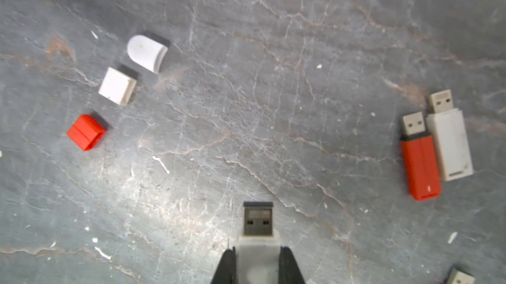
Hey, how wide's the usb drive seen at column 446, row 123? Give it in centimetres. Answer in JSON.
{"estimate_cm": 2.0}

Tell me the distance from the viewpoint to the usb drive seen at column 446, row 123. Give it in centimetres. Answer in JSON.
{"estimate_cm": 14.2}

